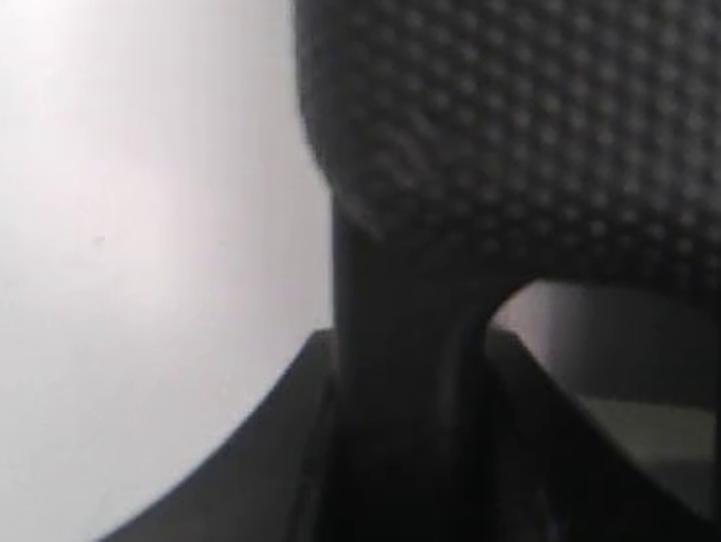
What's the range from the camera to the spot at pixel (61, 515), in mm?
156 mm

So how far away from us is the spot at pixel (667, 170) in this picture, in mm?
65 mm

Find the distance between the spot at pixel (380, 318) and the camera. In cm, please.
8.8 cm

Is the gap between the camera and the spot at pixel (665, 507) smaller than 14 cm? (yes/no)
yes

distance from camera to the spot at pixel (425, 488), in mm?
93 mm

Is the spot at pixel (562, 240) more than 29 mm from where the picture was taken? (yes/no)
yes

